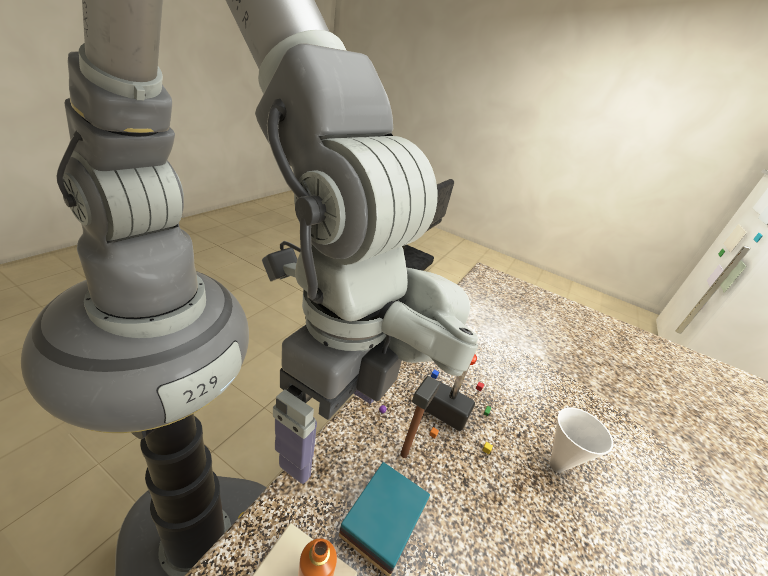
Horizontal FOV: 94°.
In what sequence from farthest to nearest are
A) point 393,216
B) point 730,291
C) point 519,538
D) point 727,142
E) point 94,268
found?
point 727,142
point 730,291
point 519,538
point 94,268
point 393,216

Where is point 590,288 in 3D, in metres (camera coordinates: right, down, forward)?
(2.081, 0.005, 3.625)

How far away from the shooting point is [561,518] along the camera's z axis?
2.226ft

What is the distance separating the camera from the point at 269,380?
1.969 m

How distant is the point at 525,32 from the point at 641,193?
171.2 cm

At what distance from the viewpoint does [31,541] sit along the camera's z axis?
1228mm

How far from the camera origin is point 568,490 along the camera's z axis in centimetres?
72.9

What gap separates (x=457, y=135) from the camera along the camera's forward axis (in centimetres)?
371.7

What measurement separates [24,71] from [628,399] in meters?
3.373

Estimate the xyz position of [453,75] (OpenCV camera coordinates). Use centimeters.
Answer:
(67.9, -207.7, 351.6)

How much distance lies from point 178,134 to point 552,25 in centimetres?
323.9

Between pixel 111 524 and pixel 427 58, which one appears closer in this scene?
pixel 111 524

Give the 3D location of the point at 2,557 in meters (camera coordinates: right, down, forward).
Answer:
(-1.253, 0.885, 1.181)

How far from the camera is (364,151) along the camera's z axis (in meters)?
0.186

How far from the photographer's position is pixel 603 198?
3.275 meters

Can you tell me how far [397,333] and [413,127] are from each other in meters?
4.102

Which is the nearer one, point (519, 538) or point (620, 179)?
point (519, 538)

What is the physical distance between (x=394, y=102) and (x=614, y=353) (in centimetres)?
360.9

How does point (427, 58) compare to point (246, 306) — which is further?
point (427, 58)

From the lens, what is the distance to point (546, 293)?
1413 millimetres

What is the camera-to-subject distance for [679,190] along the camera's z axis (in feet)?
9.774

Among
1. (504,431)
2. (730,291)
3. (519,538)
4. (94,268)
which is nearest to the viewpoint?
(94,268)

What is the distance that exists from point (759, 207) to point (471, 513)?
304.9 centimetres
